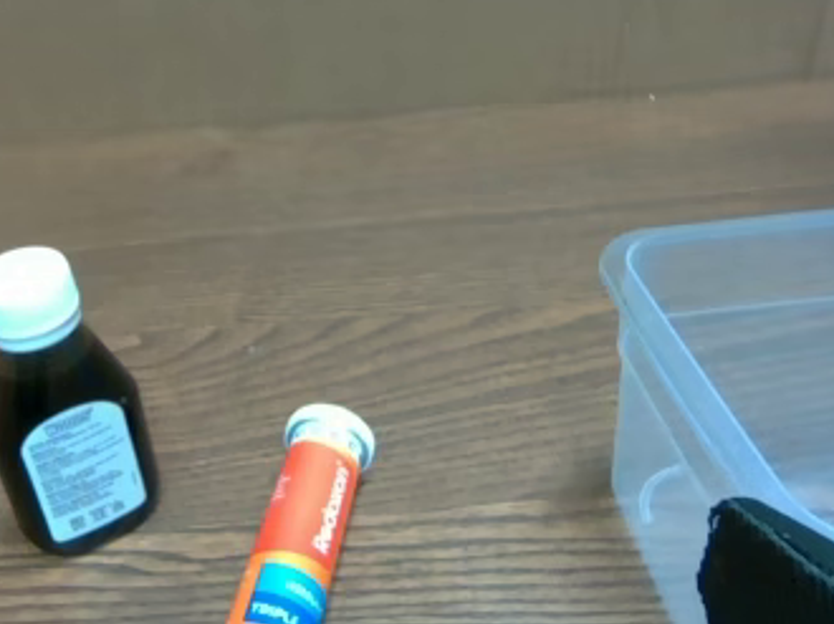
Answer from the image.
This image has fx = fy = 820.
Told to pick the object farther right in the photo, which should the robot choose: the orange tube or the dark bottle seen at <66, 428>?
Answer: The orange tube.
From the camera's view, does the dark bottle seen at <66, 428> add to the count of things on the gripper's right side?
Answer: No.
Which image direction, left or right, takes a centred tool toward the white cap seen at <29, 296>?
Answer: Left.
If the image is turned a quarter turn clockwise, does the orange tube end up lower or higher than the white cap seen at <29, 296>?
Answer: Lower.
Which of the dark bottle seen at <66, 428> or the orange tube sits with a smaller gap to the image's upper border?
Answer: The dark bottle.
